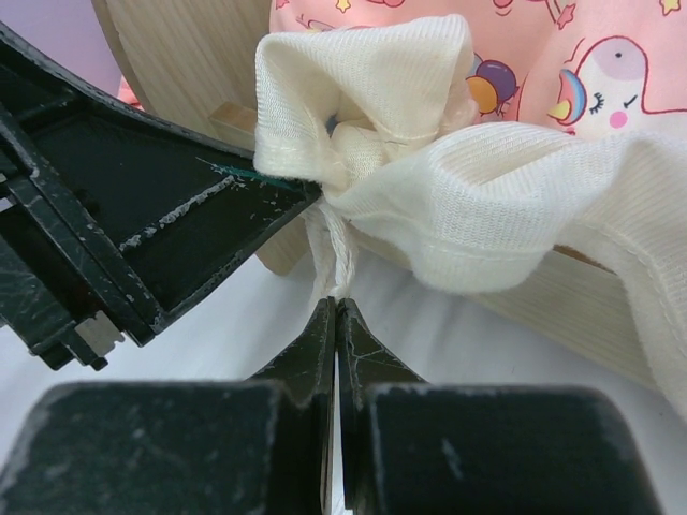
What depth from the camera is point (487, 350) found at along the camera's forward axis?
0.730 ft

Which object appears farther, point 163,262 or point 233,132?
point 233,132

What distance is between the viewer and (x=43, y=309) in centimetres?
9.0

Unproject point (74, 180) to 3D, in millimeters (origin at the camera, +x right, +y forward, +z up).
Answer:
(-72, 111, 21)

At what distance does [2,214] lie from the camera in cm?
9.5

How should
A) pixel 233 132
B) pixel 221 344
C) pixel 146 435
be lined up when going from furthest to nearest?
pixel 221 344 → pixel 233 132 → pixel 146 435

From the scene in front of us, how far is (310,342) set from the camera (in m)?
0.101

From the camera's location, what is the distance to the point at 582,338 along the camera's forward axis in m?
0.138

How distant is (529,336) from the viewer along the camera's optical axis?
221 mm

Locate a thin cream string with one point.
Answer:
(335,251)

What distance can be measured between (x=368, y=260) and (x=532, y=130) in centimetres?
18.1

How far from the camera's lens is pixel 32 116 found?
103mm

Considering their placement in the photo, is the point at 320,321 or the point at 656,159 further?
the point at 320,321

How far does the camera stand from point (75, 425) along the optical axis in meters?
0.032

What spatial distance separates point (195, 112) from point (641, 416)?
0.242 metres

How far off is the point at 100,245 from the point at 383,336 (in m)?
0.168

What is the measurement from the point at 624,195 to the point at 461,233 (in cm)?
3.7

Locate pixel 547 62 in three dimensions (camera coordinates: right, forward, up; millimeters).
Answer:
(60, 122, 58)
